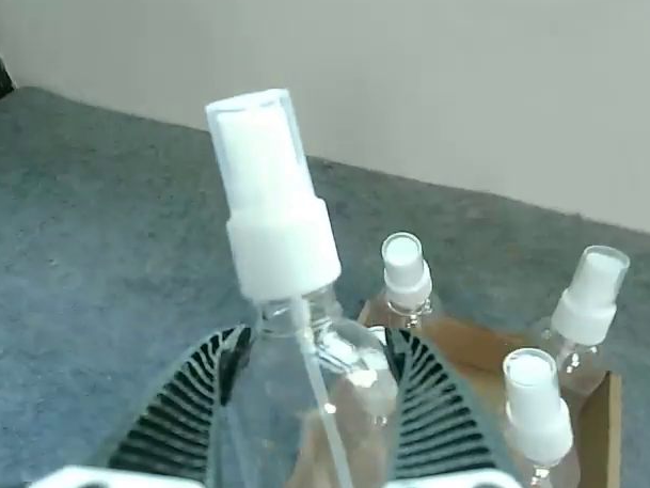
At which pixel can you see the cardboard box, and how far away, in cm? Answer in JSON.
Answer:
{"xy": [608, 408], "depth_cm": 26.3}

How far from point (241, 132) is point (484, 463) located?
7.2 centimetres

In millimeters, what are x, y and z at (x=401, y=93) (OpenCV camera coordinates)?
(64, -126, 401)

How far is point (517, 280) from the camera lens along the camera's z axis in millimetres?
371

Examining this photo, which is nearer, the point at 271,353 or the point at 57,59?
the point at 271,353

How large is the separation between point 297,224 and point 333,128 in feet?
1.240

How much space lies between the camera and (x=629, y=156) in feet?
1.174

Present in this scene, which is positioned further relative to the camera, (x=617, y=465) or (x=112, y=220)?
(x=112, y=220)

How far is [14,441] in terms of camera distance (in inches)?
12.27

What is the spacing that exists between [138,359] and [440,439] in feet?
1.005

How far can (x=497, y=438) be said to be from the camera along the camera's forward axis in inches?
3.33

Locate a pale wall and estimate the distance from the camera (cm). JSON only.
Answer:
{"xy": [458, 82], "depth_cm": 37.4}

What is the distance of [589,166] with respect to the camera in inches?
14.83

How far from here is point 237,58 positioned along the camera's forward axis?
0.448 m

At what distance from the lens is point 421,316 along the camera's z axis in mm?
248

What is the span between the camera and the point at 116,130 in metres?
0.545

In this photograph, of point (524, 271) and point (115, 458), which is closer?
point (115, 458)

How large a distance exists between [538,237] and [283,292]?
0.353 m

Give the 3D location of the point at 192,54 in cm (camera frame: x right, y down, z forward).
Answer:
(-12.8, -18.3, 46.8)

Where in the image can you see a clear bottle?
[307,404]
